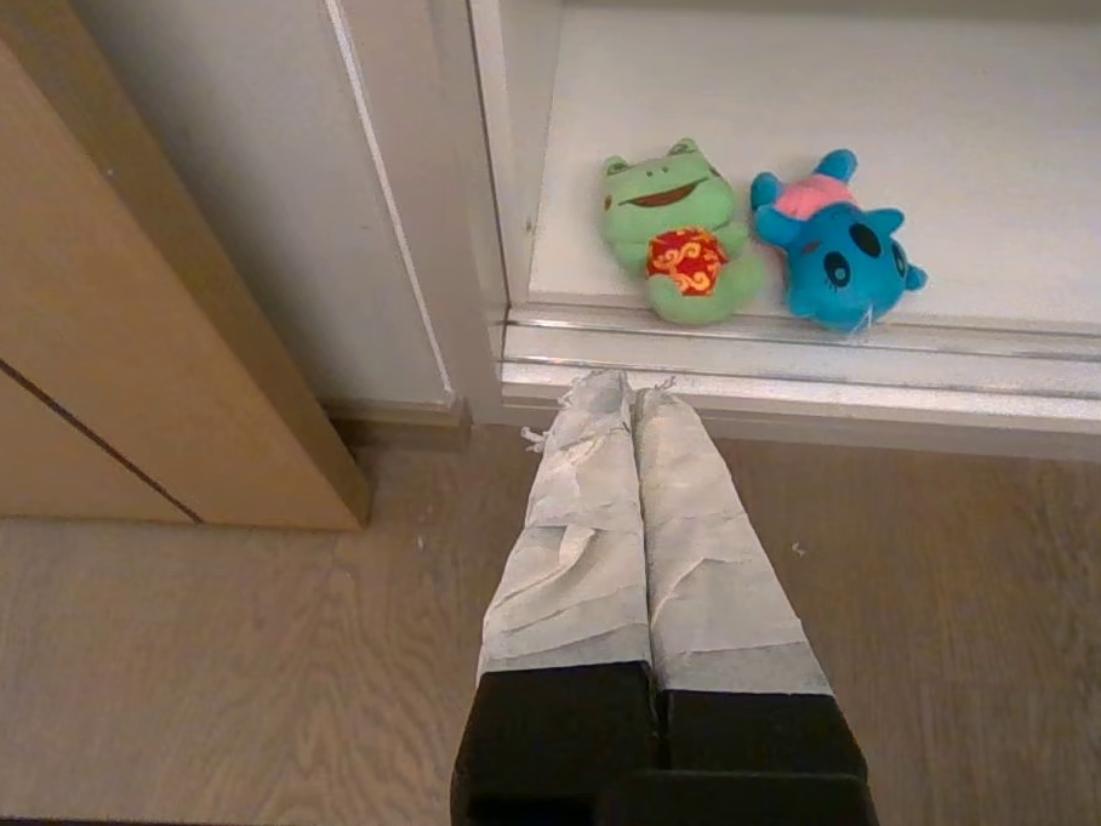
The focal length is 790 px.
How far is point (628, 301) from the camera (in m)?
0.77
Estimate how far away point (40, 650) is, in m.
0.72
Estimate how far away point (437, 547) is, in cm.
75.4
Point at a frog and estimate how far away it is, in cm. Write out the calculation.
Position in the image: (674, 233)
Endpoints: (647, 160), (711, 323)
Apparent span = √((711 - 647)² + (323 - 160)²) = 175 px
Real span ≈ 16.8 cm
Distance from the camera = focal length × real span / apparent span = 790 × 16.8 / 175 = 75.8 cm
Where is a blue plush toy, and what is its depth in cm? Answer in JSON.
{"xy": [853, 272], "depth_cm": 68.0}
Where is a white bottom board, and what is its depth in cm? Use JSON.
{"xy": [1036, 112], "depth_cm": 86.7}
